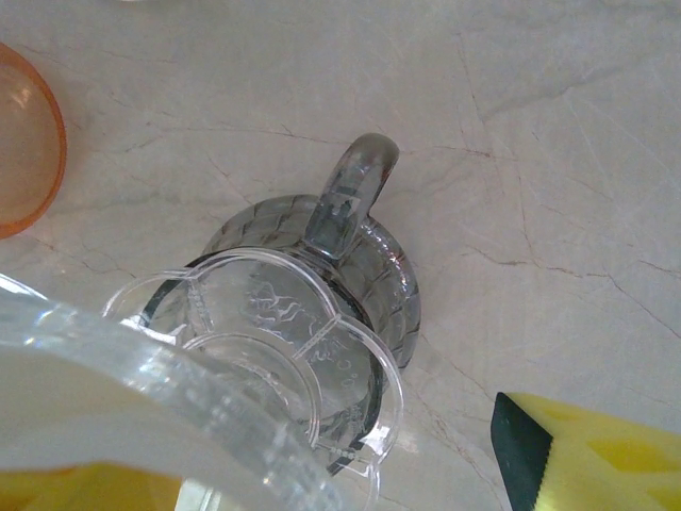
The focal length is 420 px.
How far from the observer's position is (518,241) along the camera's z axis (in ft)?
0.665

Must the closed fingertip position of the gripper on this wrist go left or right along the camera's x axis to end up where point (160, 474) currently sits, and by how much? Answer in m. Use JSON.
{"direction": "left", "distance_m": 0.035}

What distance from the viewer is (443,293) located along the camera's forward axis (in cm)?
21.0

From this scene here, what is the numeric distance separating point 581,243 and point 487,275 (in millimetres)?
46

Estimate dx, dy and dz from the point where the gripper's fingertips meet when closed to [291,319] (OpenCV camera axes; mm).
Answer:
(-14, -17, 26)

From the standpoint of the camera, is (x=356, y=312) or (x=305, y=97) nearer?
(x=356, y=312)

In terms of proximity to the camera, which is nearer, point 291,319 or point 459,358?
point 291,319

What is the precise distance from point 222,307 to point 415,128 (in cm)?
13.2

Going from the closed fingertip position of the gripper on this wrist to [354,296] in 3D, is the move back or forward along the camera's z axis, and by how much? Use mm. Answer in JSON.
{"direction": "forward", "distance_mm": 31}

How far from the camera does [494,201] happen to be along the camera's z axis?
0.202m

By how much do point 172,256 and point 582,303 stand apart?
21.0 centimetres

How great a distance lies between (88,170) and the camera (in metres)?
0.223

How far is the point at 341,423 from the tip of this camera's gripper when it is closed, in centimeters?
3.1

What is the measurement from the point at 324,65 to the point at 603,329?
0.188 meters

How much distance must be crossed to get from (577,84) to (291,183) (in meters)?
0.142

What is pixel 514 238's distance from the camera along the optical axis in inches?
7.98

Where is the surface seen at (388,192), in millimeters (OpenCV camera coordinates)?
(26, -32, 207)

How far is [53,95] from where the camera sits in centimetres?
22.0

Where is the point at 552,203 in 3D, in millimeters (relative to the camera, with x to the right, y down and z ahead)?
(104, -25, 199)

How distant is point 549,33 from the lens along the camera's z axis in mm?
190

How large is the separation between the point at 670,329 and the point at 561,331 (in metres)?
0.050

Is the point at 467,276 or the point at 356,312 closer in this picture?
the point at 356,312

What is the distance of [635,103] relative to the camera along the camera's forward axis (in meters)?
0.190

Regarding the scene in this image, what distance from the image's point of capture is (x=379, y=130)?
20.4 centimetres

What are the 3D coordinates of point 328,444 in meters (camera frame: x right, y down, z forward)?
(-0.002, 0.055, 0.123)
